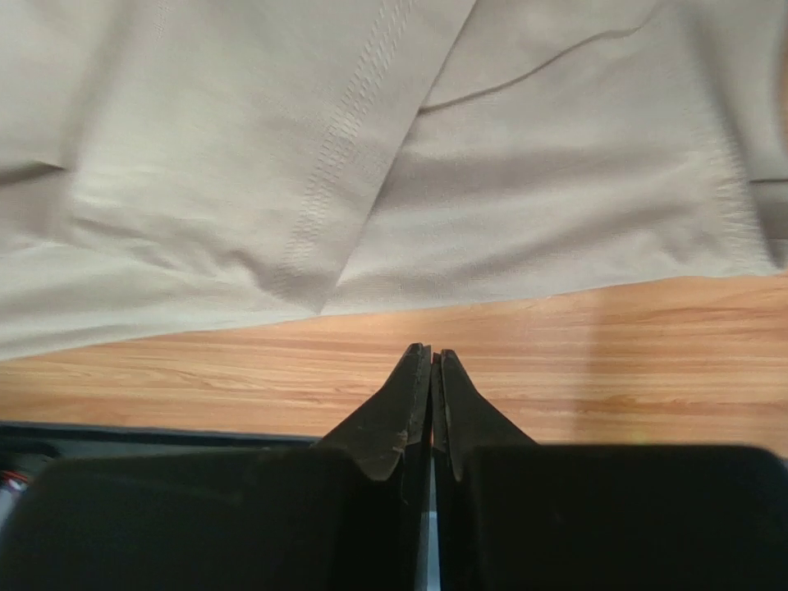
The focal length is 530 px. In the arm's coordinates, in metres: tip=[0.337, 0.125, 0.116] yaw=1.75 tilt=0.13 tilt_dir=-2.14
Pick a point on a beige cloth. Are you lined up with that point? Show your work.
Beige cloth: pixel (241, 162)
Spot straight below the gripper: (454, 178)
Offset right in the picture ≈ -0.087 m
Offset up in the picture ≈ 0.005 m
Picture right, in the arm's axes = (cos(yaw), sin(yaw)) = (cos(1.75), sin(1.75)) = (-0.178, 0.984)
Picture up, in the arm's axes = (-sin(yaw), cos(yaw)) = (-0.984, -0.178)
Move = offset right × picture right + offset up × picture up = -0.087 × (-0.178, 0.984) + 0.005 × (-0.984, -0.178) = (0.011, -0.086) m
New position = tip + move = (0.337, 0.125) + (0.011, -0.086) = (0.348, 0.039) m
Length of the move = √(0.011² + (-0.086)²) = 0.087 m
Lined up (within 0.02 m)? 0.087 ≥ 0.02, so no
